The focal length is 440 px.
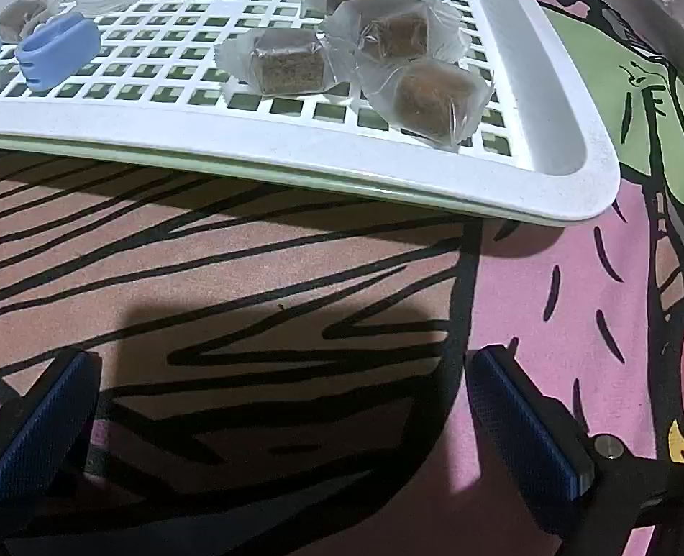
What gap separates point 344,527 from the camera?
9.6 centimetres

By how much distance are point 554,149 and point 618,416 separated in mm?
92

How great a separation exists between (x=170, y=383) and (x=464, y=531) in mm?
87

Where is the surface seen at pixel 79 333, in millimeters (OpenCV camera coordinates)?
(-75, 18, 112)

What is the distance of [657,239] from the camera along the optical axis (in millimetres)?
151

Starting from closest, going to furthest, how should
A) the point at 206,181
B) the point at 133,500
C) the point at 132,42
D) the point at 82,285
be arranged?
the point at 133,500, the point at 82,285, the point at 206,181, the point at 132,42

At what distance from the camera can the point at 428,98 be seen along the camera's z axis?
13.5cm

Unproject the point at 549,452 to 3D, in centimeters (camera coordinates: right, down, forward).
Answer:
(4.1, 3.5, 7.5)

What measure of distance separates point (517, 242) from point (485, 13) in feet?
0.497

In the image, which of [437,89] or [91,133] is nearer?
[91,133]

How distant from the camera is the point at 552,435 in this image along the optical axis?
0.254ft

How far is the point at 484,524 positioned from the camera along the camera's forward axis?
98 millimetres

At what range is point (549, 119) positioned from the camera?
14.6 centimetres

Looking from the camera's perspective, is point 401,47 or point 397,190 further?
point 401,47

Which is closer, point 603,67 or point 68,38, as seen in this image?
point 68,38

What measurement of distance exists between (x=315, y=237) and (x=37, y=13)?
7.39 inches

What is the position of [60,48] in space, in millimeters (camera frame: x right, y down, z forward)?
(-115, -93, 137)

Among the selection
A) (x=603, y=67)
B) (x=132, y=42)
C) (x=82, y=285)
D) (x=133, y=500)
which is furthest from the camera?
(x=603, y=67)

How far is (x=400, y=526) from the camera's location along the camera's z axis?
3.83 inches

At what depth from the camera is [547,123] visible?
147 millimetres

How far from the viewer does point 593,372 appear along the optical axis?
121mm

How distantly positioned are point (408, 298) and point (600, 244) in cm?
8.3

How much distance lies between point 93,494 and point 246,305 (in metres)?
0.069
